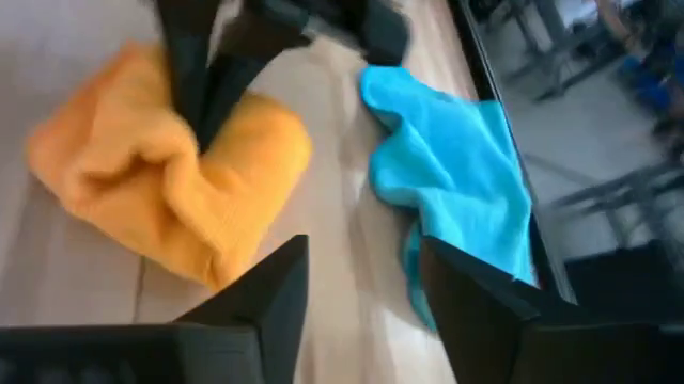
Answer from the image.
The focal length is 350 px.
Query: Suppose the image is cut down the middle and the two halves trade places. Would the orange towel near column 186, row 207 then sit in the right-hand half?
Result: yes
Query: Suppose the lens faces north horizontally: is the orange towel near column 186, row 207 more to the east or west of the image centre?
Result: west
